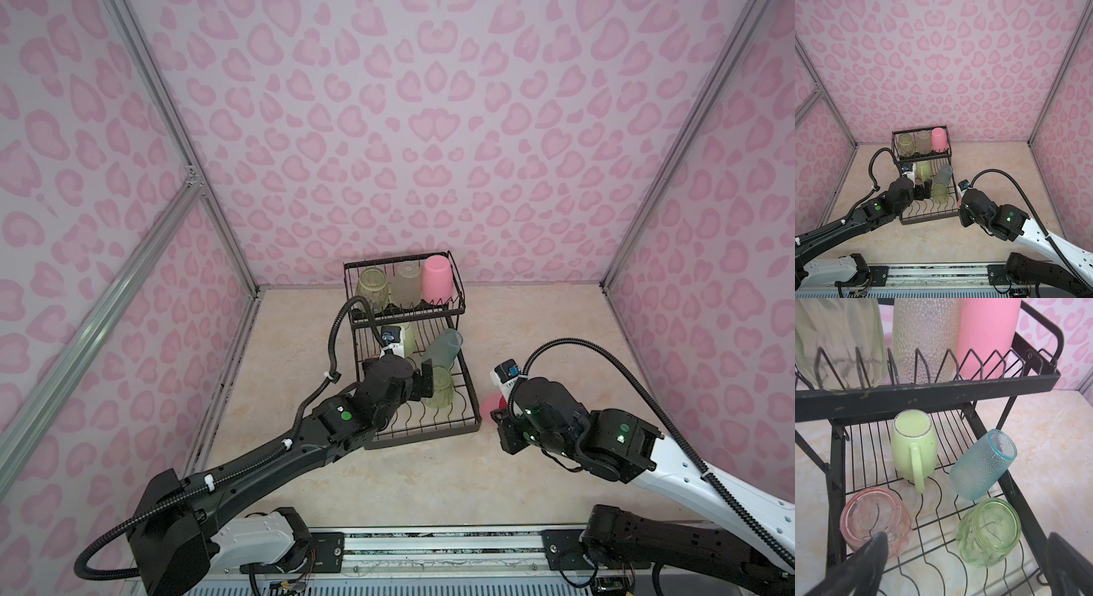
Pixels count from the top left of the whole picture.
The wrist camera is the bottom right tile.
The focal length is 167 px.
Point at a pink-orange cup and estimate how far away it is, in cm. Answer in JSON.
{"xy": [874, 519], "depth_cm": 19.3}
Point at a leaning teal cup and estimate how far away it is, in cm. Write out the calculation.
Pixel: (980, 466)
Edges: (956, 493), (1008, 437)
Apparent size = √((1008 - 956)² + (493 - 437)²) = 76 px
Physical size ≈ 13.1 cm
Depth = focal length · physical size / apparent size = 167 · 13.1 / 76 = 28.8 cm
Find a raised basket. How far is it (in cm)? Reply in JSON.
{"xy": [913, 388], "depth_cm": 11.9}
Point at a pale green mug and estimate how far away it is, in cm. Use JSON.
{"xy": [913, 450], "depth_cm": 24.5}
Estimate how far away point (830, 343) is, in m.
0.130
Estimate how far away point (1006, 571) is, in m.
0.281
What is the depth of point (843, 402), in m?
0.106
